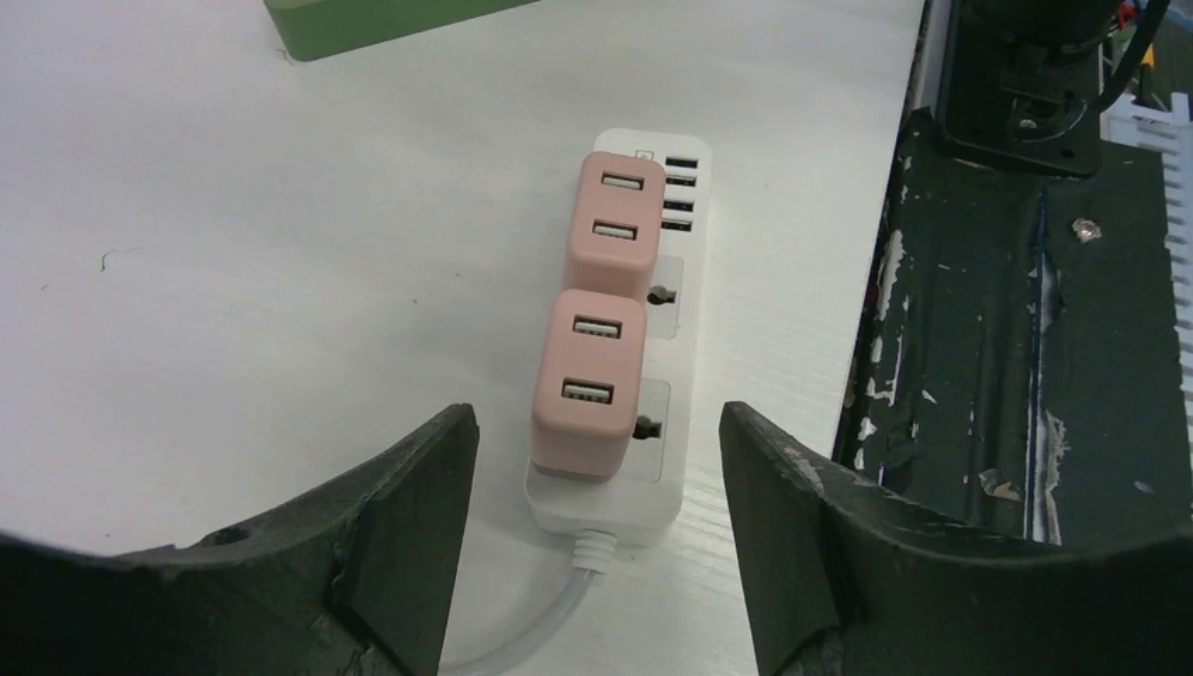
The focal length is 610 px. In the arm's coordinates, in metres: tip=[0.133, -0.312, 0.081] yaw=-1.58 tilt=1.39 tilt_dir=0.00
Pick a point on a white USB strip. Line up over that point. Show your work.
White USB strip: pixel (628, 507)
Where the gripper would land: (597, 416)
Error right in the picture ≈ 0.007 m
Error up in the picture ≈ -0.011 m
Picture right, in the arm's axes = (cos(yaw), sin(yaw)) = (cos(-1.58), sin(-1.58)) = (-0.009, -1.000)
Picture up, in the arm's axes = (-sin(yaw), cos(yaw)) = (1.000, -0.009)
Move = error right × picture right + error up × picture up = 0.007 × (-0.009, -1.000) + (-0.011) × (1.000, -0.009) = (-0.011, -0.007) m
New position = tip + move = (0.133, -0.312) + (-0.011, -0.007) = (0.122, -0.319) m
Length of the move = √((-0.011)² + (-0.007)²) = 0.013 m
Lined up before the move (within 0.02 m)? 0.013 < 0.02, so yes
